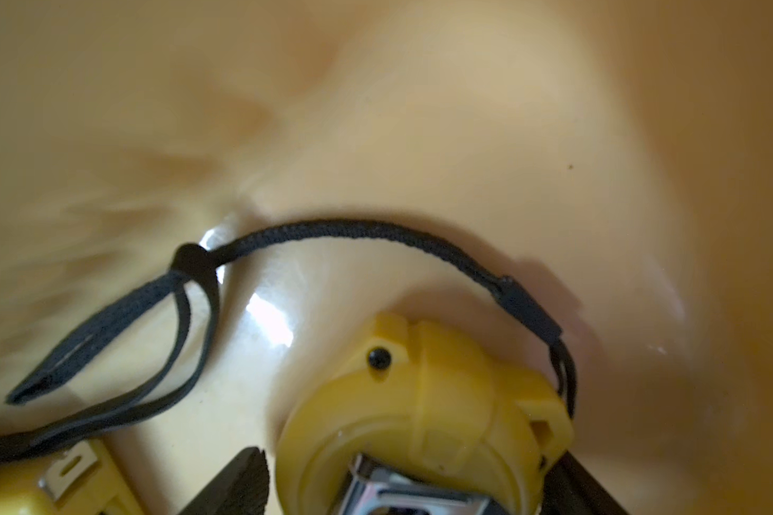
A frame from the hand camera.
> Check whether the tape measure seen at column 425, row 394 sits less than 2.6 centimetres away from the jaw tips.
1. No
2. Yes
1.
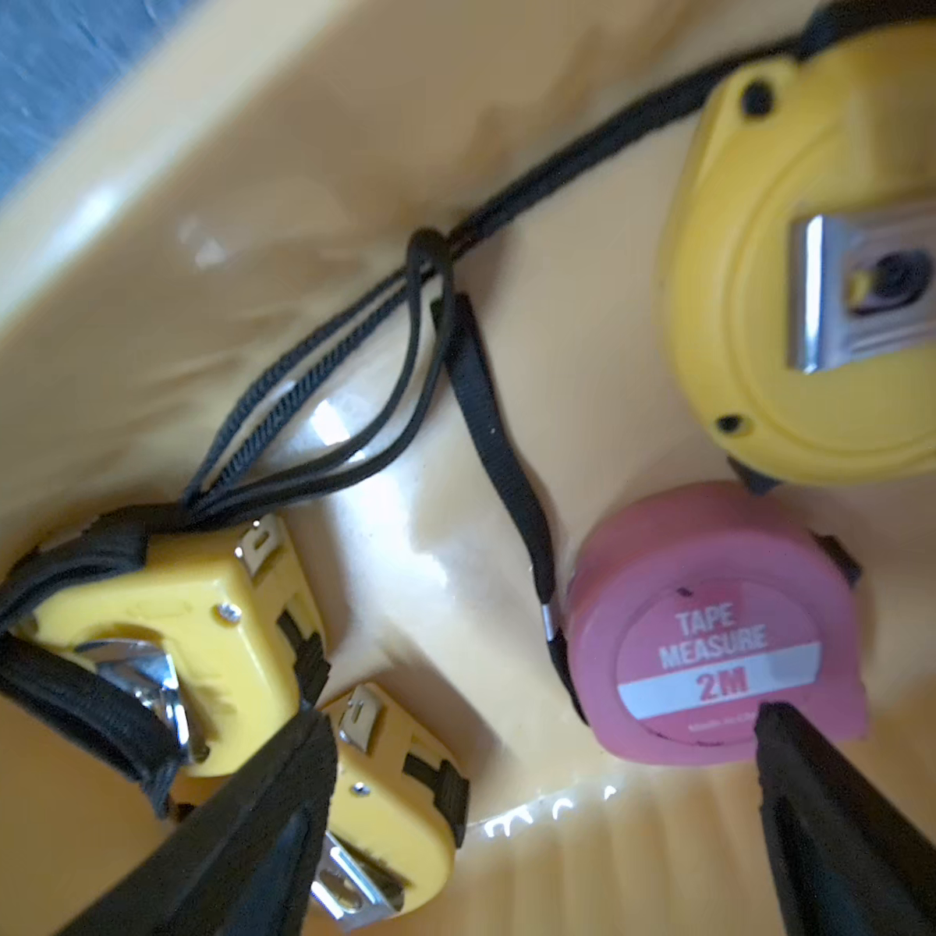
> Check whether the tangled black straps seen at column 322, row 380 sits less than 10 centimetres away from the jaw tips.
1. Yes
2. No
1.
